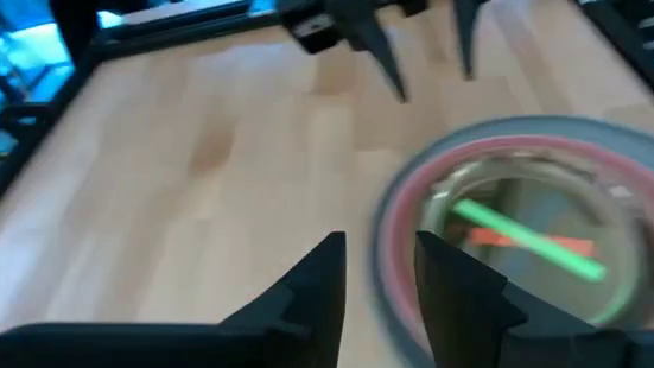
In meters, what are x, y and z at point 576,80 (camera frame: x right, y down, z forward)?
(0.253, -0.106, 0.376)

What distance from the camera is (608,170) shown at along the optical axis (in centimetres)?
26.2

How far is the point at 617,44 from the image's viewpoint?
0.392 m

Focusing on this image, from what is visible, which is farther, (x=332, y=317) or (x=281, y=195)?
(x=281, y=195)

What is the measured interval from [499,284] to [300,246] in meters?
0.267

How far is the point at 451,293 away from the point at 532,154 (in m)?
0.255

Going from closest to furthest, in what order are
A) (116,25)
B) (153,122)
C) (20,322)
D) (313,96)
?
(20,322) → (313,96) → (153,122) → (116,25)

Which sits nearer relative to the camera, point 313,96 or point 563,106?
point 563,106

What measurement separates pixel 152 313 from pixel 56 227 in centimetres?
18.6

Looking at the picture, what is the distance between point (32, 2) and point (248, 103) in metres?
3.669

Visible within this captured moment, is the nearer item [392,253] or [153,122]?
[392,253]

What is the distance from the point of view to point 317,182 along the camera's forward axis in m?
0.374

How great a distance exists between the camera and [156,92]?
0.558 meters

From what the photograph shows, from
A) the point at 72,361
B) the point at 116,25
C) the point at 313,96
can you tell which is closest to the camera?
the point at 72,361

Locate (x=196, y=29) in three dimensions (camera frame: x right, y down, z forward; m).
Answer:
(-0.210, -0.249, 0.622)

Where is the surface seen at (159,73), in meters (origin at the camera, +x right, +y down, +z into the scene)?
(-0.254, -0.169, 0.590)

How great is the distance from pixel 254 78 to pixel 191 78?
0.105 metres

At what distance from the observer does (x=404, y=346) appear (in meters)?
0.256

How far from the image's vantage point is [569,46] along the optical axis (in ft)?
1.349

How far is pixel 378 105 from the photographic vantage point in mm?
425

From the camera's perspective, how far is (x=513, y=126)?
0.333 metres

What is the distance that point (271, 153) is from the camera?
41.5cm

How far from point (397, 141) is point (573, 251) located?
0.613 ft
